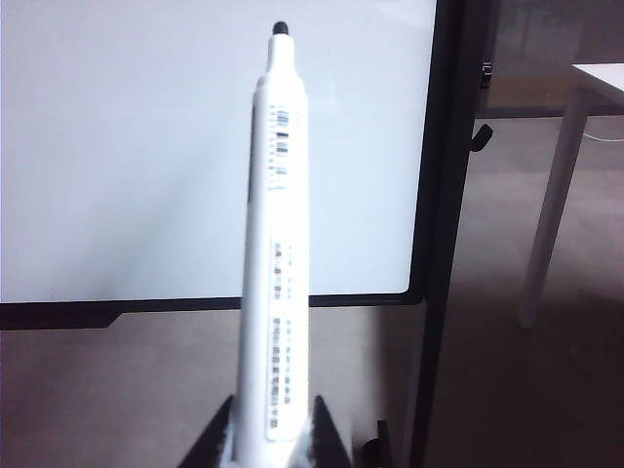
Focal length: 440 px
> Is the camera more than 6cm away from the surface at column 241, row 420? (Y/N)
Y.
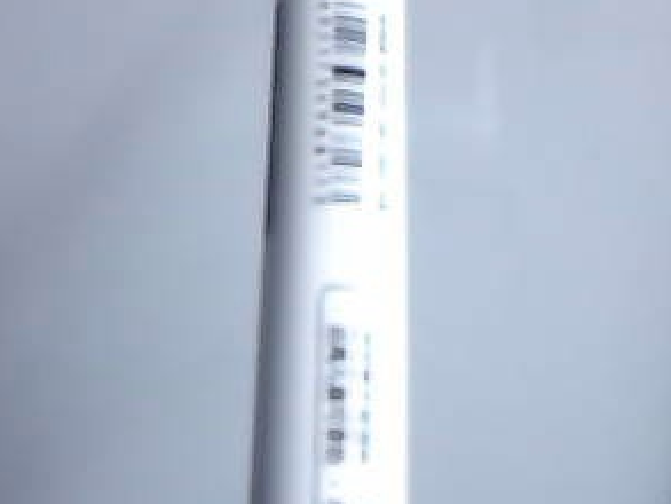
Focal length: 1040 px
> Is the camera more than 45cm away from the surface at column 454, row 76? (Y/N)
N.
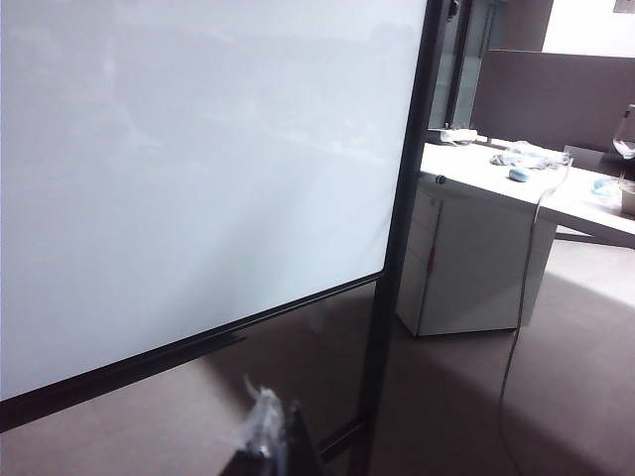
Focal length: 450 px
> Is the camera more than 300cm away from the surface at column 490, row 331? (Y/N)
N.
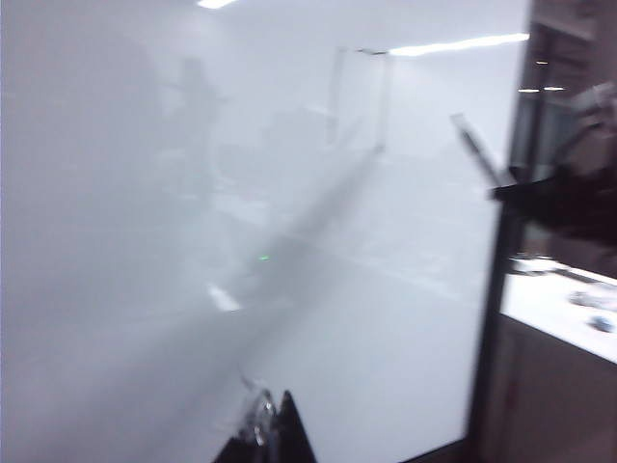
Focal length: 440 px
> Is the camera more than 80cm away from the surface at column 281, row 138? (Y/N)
N.
